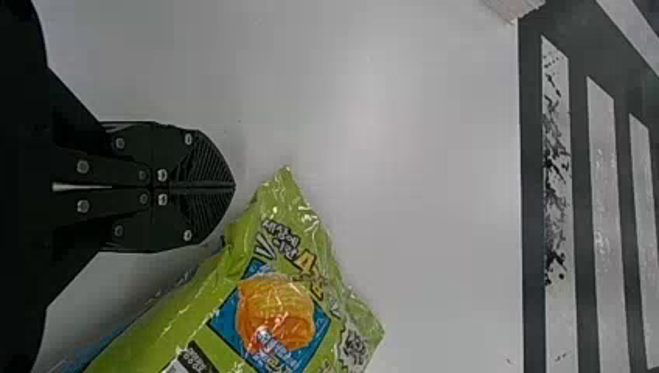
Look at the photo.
The distance between the camera and point (366, 302) comes out to 0.28 meters.
Going straight from point (575, 338) to point (608, 216) covers 1.08 meters.
Point (582, 118) has a depth from the camera of 2.51 meters.
